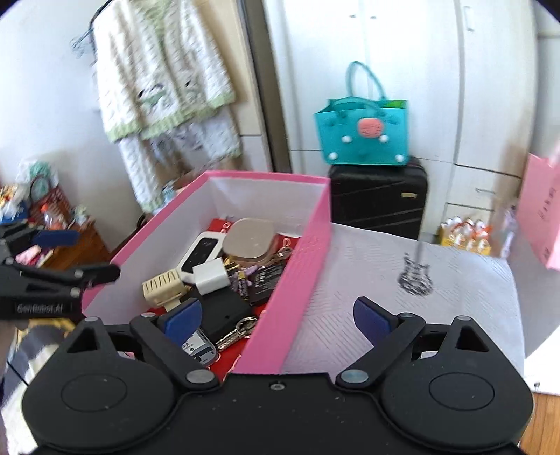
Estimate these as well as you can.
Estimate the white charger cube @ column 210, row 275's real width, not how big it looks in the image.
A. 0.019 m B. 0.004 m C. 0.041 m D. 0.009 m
C
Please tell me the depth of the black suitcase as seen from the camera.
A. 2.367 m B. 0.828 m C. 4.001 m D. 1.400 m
B
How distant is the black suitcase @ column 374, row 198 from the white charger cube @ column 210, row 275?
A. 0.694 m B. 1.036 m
A
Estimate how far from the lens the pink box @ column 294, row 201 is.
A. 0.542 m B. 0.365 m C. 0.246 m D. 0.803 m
B
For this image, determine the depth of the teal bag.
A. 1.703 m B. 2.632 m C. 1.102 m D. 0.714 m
D
